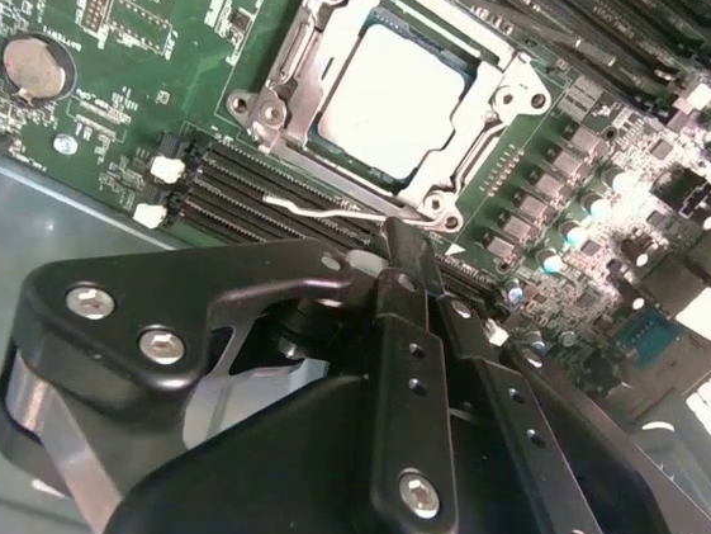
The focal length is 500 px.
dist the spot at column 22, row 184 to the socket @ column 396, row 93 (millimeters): 149
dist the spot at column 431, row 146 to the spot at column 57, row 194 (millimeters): 149
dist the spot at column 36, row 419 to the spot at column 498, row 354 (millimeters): 92
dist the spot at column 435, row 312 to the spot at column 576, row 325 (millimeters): 143
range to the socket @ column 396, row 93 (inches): 7.0
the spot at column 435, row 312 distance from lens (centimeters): 12.2
